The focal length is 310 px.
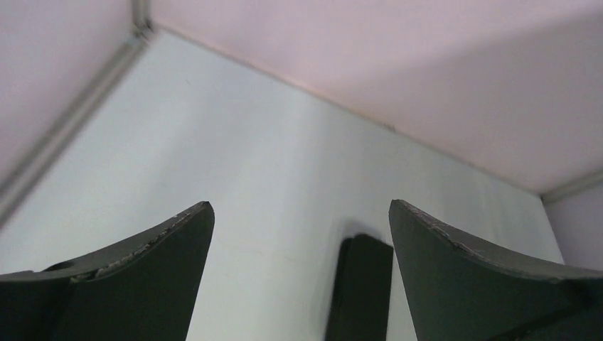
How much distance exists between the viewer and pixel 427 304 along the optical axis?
4.17 inches

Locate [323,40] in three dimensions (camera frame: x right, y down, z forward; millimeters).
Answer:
(42, -269, 631)

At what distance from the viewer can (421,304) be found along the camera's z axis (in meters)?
0.111

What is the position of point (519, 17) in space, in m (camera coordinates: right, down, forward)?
(0.387, -0.276, 0.543)

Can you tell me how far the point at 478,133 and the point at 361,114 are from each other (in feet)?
0.985

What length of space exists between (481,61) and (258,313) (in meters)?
0.629

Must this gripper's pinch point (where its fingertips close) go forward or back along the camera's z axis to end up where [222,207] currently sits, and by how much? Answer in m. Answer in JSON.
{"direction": "forward", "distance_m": 0.340}

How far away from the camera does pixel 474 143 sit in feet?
2.595

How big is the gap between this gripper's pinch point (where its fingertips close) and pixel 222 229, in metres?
0.353

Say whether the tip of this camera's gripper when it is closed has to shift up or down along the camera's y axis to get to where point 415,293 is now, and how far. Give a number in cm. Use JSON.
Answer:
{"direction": "down", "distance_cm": 2.8}

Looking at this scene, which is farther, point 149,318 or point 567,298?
point 149,318

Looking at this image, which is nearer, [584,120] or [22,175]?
[22,175]

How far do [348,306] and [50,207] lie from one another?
0.437 meters

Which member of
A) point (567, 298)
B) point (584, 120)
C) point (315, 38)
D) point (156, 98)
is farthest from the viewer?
point (584, 120)

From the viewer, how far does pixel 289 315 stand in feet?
1.467

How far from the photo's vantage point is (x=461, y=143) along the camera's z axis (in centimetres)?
80.0

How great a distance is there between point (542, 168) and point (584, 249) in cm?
23.0

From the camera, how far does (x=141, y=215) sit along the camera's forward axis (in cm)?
43.6

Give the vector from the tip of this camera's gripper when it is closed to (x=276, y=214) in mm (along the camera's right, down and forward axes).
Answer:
(-44, 56, 371)

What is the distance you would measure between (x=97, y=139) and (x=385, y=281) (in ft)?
1.687

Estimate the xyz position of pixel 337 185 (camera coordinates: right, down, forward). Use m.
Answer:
(0.066, 0.029, 0.605)

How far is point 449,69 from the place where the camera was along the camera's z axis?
64.0cm

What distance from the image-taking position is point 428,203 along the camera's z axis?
681mm

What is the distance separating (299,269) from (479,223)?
482 millimetres

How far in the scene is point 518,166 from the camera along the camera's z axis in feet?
2.753

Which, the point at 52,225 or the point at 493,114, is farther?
the point at 493,114

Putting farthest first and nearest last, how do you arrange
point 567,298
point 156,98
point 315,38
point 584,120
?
point 584,120 → point 315,38 → point 156,98 → point 567,298
